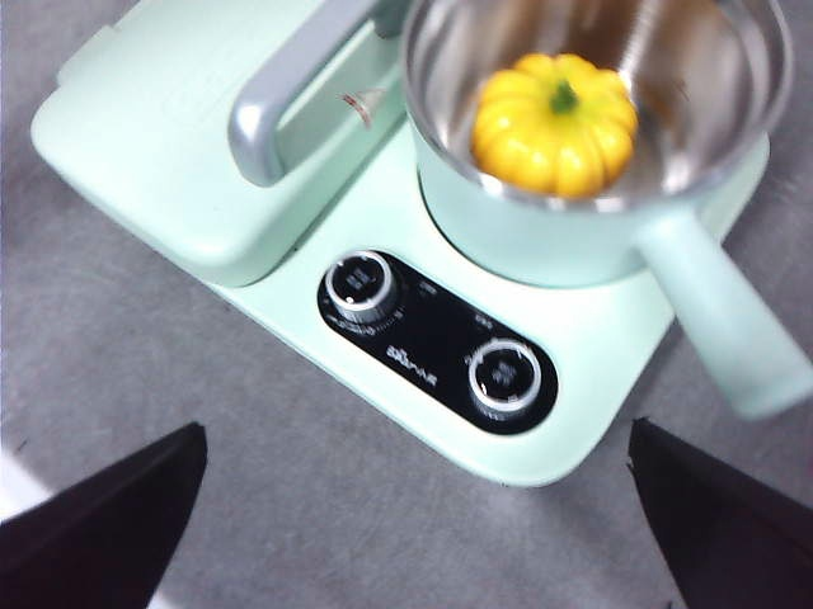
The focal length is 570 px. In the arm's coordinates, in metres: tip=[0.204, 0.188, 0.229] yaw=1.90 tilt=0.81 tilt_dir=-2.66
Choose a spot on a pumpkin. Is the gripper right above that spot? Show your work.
Pumpkin: at (555, 123)
Where the gripper would land: (474, 515)
Error right in the image ≈ 0.049 m
Error up in the image ≈ 0.161 m
Image right, in the arm's axes = (cos(yaw), sin(yaw)) = (cos(1.90), sin(1.90)) = (-0.323, 0.946)
Image up, in the arm's axes = (-sin(yaw), cos(yaw)) = (-0.946, -0.323)
Move = error right × image right + error up × image up = 0.049 × (-0.323, 0.946) + 0.161 × (-0.946, -0.323) = (-0.168, -0.006) m
Goal = tip + move = (0.204, 0.188) + (-0.168, -0.006) = (0.036, 0.182) m
Length of the move = √((-0.168)² + (-0.006)²) = 0.168 m
Lined up (within 0.02 m)? 0.168 ≥ 0.02, so no
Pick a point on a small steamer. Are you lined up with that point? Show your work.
Small steamer: at (534, 235)
Where the gripper would land: (474, 515)
Error right in the image ≈ 0.035 m
Error up in the image ≈ 0.102 m
Image right, in the arm's axes = (cos(yaw), sin(yaw)) = (cos(1.90), sin(1.90)) = (-0.323, 0.946)
Image up, in the arm's axes = (-sin(yaw), cos(yaw)) = (-0.946, -0.323)
Move = error right × image right + error up × image up = 0.035 × (-0.323, 0.946) + 0.102 × (-0.946, -0.323) = (-0.108, 0.000) m
Goal = tip + move = (0.204, 0.188) + (-0.108, 0.000) = (0.096, 0.188) m
Length of the move = √((-0.108)² + 0.000²) = 0.108 m
Lined up (within 0.02 m)? 0.108 ≥ 0.02, so no
